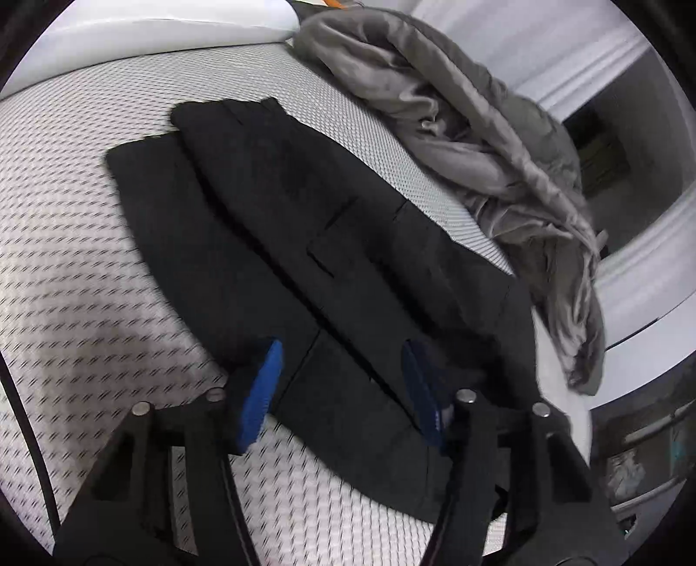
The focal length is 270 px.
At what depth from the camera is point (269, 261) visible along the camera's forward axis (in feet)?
0.657

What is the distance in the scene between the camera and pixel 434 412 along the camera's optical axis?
0.074m

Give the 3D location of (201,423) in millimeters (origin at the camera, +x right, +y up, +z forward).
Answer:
(-40, -41, 61)

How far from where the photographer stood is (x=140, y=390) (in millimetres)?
114

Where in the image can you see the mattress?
(87,270)

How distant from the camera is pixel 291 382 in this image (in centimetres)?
17.6

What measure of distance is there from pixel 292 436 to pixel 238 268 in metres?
0.127

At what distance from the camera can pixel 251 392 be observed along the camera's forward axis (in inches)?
3.03

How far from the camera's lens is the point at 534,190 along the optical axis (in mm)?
418

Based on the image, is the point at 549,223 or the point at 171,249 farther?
the point at 549,223

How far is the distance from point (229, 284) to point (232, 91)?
0.294 meters

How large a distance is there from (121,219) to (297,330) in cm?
16.1

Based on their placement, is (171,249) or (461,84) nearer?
(171,249)

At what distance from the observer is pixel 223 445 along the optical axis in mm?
56

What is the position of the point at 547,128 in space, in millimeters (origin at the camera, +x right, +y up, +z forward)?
(438, 326, 369)

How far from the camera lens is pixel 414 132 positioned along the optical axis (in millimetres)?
461

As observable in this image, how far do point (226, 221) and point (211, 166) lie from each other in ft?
0.172

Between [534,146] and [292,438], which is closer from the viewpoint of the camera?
[292,438]
